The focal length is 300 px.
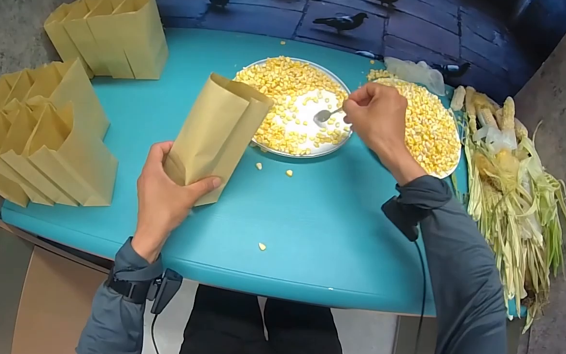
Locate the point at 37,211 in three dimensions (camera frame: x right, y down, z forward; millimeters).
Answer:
(-470, 56, 423)

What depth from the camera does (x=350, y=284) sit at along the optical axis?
0.434 metres

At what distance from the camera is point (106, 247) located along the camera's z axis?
1.554 ft

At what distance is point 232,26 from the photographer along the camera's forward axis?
65.9 centimetres

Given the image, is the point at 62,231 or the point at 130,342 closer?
the point at 130,342

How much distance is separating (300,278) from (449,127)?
0.439 m

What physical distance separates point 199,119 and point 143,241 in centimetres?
17.2

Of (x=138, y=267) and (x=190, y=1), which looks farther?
(x=190, y=1)

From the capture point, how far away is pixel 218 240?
44.5 cm

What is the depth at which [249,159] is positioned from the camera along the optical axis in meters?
0.514

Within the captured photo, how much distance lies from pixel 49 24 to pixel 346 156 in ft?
2.163

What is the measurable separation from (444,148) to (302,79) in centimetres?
32.2

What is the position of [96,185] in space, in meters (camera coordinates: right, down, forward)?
(-0.291, 0.008, 0.399)

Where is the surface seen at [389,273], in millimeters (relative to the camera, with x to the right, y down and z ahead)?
(177, 151, 442)

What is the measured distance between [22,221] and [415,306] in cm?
74.5

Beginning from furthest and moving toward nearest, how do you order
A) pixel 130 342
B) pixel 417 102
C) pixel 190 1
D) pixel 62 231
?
pixel 190 1 > pixel 417 102 > pixel 62 231 > pixel 130 342

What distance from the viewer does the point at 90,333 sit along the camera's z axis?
0.298 meters

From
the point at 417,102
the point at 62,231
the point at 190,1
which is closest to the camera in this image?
the point at 62,231

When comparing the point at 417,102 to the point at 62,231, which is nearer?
the point at 62,231

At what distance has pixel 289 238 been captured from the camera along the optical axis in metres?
0.462

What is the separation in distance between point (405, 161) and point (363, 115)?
89mm

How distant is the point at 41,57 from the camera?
0.444m

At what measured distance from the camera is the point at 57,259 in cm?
60.9
